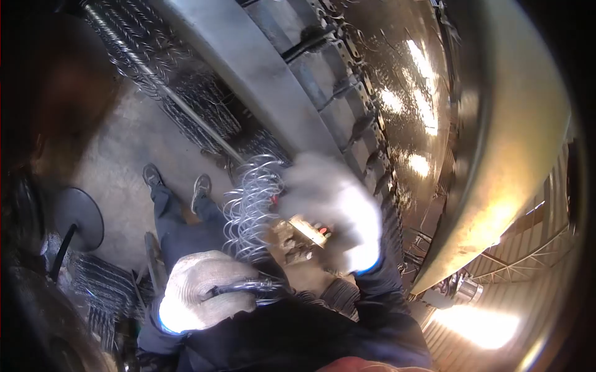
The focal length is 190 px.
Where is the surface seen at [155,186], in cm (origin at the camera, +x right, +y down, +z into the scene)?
(-74.3, -0.2, 86.8)

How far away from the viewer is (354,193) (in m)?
0.191

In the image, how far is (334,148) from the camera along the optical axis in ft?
0.824

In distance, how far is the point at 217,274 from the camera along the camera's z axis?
150 millimetres

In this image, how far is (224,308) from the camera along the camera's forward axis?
15.8 centimetres

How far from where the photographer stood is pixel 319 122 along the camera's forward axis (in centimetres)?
22.2

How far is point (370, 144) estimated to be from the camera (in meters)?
0.302

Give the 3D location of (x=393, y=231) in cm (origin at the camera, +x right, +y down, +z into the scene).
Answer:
(35.5, 15.3, 57.6)

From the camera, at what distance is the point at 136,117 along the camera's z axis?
2.441 feet

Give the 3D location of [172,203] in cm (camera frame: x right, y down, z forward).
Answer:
(-58.1, 8.3, 81.9)

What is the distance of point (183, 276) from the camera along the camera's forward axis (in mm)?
145

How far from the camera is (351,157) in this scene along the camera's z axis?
28.2 centimetres
